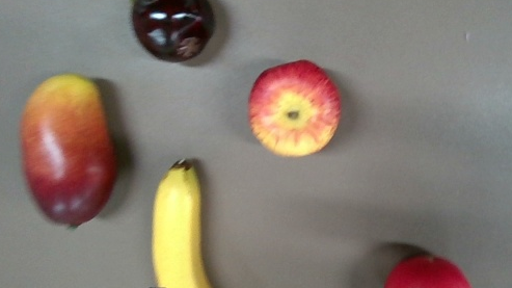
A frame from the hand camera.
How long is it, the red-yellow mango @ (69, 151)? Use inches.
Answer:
4.4
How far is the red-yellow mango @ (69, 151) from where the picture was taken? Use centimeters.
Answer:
30.0
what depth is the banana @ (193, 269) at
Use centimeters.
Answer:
34.1
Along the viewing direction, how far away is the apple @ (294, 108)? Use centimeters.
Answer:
28.3
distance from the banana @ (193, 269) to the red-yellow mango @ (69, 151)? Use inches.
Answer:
5.3
